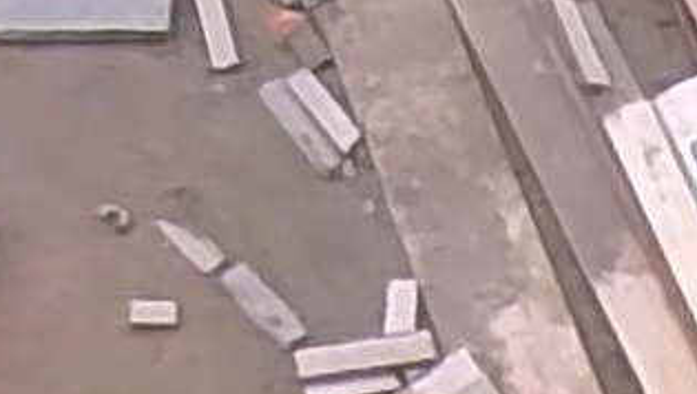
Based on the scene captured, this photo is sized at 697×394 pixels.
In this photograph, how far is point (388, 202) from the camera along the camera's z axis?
1.19 m

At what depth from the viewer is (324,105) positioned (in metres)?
1.21

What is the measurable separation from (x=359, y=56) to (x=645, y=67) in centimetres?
20.9

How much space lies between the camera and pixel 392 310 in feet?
3.83

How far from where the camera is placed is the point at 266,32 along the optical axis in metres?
1.22

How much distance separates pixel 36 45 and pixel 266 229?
0.22 metres

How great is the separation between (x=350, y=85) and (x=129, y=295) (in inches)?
8.76

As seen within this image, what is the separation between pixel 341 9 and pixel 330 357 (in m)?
0.26

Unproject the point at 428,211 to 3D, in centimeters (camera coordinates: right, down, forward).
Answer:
(5.7, 1.0, 119.3)

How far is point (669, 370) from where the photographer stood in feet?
3.78

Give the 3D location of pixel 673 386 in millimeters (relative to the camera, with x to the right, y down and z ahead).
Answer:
(220, 128, 1147)

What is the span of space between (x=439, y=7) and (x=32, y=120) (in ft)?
1.02

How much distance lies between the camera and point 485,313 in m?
1.17

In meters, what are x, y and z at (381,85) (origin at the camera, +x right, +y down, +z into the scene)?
(0.024, -0.082, 1.215)

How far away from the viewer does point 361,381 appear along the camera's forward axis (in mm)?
1143

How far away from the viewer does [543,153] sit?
1.20 m

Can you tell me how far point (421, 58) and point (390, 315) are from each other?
19.4 centimetres

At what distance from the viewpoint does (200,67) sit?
1.20m
